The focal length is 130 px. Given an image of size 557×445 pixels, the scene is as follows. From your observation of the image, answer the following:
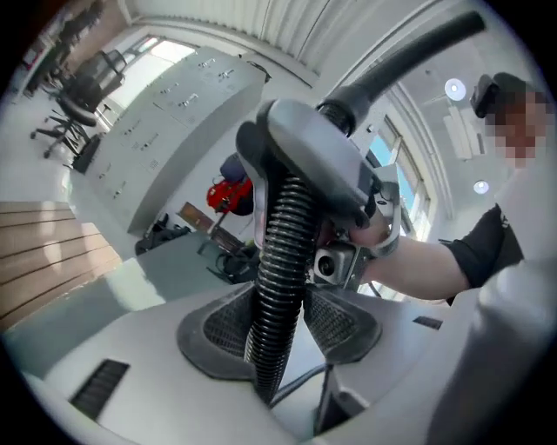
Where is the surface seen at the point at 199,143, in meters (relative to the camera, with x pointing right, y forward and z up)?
(-0.691, 0.953, 0.671)

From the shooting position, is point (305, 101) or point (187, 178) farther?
point (305, 101)

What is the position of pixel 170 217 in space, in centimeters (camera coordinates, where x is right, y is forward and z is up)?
(-104.4, 105.4, 2.2)

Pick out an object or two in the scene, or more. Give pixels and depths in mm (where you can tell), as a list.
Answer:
- grey handle (313, 156)
- hose (279, 269): 81 mm

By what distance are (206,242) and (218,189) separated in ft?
1.326

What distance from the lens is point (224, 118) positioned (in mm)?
985

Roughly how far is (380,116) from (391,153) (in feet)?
3.359

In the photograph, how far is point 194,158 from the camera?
103.9cm

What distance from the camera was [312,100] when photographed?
4.717 ft

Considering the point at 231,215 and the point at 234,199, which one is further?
the point at 231,215

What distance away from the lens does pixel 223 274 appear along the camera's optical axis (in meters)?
0.774

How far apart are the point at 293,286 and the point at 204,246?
0.929 m

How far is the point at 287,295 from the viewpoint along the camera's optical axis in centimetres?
7.9

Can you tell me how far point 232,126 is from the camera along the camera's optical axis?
1.209m

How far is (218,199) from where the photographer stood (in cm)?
92.3

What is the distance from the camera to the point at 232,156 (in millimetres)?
905

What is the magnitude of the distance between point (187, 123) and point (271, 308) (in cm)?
124.2

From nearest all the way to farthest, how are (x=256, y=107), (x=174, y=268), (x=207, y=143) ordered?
1. (x=174, y=268)
2. (x=207, y=143)
3. (x=256, y=107)
